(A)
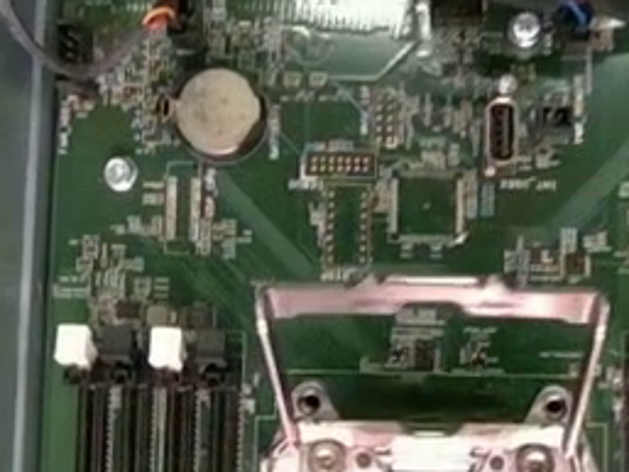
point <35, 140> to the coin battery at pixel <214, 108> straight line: 4.2 centimeters
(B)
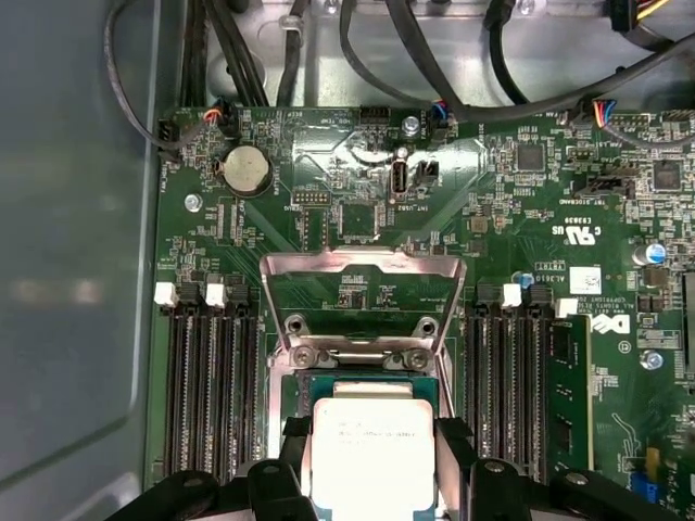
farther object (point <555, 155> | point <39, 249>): point <555, 155>
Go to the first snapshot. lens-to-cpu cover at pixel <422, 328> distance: 22.1 centimeters
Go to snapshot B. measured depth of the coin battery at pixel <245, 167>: 18.2 centimeters
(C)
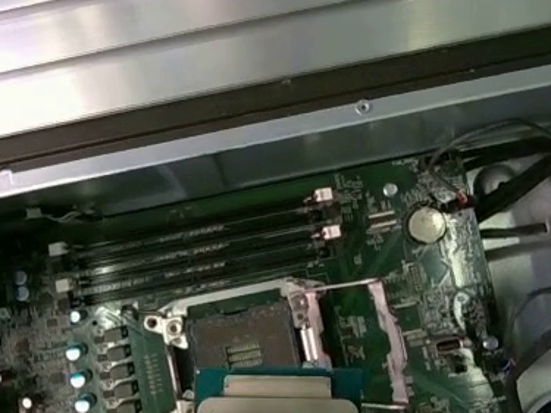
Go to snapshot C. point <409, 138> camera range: 29.0 centimeters
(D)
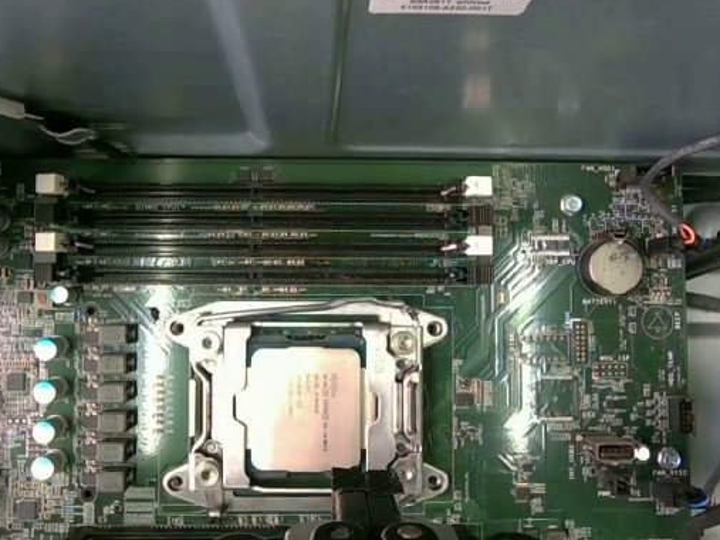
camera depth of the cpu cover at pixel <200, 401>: 19.7 centimeters
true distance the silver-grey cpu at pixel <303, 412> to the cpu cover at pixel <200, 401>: 3.7 centimeters
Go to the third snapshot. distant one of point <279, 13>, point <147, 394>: point <279, 13>
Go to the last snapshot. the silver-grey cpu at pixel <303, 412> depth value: 19.5 centimeters
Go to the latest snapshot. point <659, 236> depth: 21.8 centimeters
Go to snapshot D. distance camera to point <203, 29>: 11.7 centimeters
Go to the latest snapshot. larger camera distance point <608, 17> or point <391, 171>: point <391, 171>
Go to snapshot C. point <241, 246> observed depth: 32.5 centimeters
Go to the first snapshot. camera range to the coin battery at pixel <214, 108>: 22.7 centimeters
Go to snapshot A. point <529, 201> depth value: 22.1 centimeters
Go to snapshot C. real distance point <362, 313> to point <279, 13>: 19.3 centimeters
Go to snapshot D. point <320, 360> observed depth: 19.7 centimeters
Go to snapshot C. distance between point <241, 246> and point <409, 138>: 10.7 centimeters
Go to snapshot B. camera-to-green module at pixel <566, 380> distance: 15.9 centimeters
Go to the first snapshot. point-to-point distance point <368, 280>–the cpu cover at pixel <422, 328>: 1.7 centimeters
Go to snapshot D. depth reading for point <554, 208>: 21.5 centimeters
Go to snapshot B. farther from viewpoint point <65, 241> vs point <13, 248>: point <65, 241>
